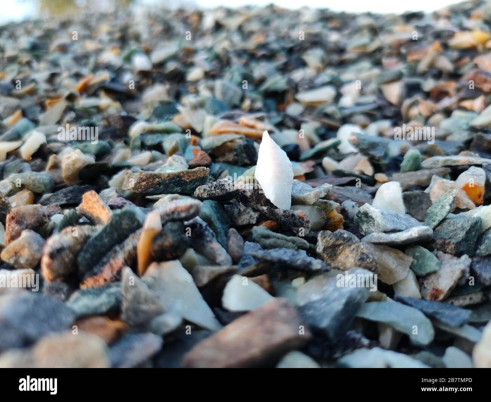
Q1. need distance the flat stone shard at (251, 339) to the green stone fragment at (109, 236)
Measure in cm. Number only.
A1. 3.9

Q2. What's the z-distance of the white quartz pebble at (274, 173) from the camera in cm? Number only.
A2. 15.3

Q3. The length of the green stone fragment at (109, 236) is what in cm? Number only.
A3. 1.8

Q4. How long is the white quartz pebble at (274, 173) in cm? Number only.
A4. 1.9

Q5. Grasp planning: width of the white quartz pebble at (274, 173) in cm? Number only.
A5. 0.9

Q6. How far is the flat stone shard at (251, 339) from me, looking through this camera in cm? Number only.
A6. 11.6

